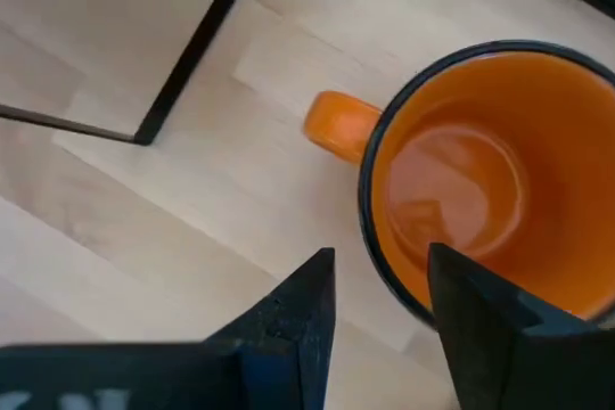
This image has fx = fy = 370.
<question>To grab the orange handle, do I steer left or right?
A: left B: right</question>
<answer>A</answer>
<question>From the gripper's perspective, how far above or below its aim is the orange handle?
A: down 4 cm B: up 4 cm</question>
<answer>B</answer>
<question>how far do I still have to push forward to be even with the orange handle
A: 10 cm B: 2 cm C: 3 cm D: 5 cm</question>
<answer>D</answer>
